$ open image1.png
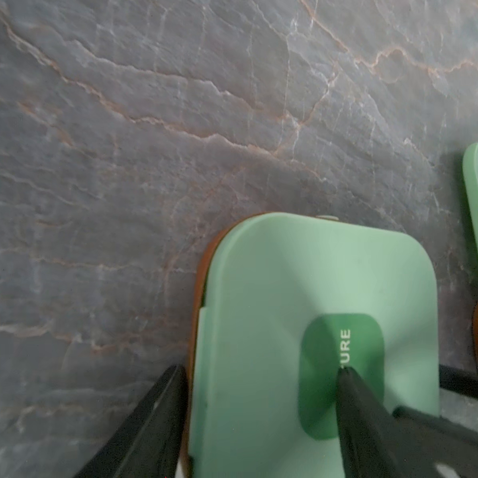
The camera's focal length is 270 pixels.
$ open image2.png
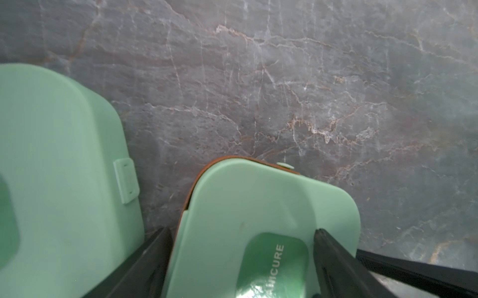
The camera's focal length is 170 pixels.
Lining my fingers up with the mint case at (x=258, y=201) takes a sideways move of 1 centimeter right.
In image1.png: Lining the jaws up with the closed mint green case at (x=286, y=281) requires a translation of 1 centimeter right and 3 centimeters up.
